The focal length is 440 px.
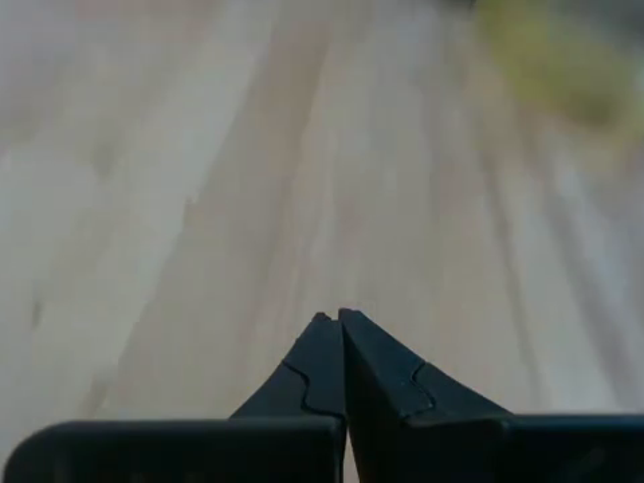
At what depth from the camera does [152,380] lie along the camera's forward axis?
15.7 centimetres

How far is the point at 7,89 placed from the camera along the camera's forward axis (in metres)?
0.22

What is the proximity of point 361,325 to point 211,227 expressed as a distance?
0.440 feet

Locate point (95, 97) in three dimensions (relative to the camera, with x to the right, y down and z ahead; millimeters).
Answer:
(-131, -83, 242)

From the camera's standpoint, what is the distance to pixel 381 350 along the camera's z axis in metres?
0.08

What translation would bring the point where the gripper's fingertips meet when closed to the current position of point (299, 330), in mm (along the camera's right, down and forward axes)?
(-13, 19, 81)

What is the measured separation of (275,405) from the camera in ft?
0.20

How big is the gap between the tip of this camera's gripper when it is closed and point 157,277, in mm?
105

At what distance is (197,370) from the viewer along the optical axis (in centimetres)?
16.5

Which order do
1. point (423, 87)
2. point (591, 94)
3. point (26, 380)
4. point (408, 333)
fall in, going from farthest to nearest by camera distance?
point (591, 94), point (423, 87), point (408, 333), point (26, 380)

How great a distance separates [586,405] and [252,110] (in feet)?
0.81

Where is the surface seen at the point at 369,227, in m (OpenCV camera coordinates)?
(0.026, -0.008, 0.247)

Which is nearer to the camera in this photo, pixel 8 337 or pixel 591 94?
pixel 8 337

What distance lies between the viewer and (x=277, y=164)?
255mm

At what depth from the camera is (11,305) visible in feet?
0.51

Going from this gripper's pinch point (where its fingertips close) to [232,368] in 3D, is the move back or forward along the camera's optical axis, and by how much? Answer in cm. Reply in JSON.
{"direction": "forward", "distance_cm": 6.1}

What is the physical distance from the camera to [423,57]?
414mm

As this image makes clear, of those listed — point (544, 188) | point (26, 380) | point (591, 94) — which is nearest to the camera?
point (26, 380)

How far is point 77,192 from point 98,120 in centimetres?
5.6

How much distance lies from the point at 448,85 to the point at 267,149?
214 millimetres

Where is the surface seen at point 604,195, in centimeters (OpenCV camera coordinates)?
(22.3, -3.7, 35.8)

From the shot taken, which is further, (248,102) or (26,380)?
(248,102)

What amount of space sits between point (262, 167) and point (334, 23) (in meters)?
0.22

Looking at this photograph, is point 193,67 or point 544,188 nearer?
point 193,67

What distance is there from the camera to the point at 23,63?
24.0 centimetres

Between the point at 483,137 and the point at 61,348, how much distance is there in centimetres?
32.6

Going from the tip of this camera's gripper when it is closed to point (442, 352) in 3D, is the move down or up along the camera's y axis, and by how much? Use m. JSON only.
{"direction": "down", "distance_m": 0.032}
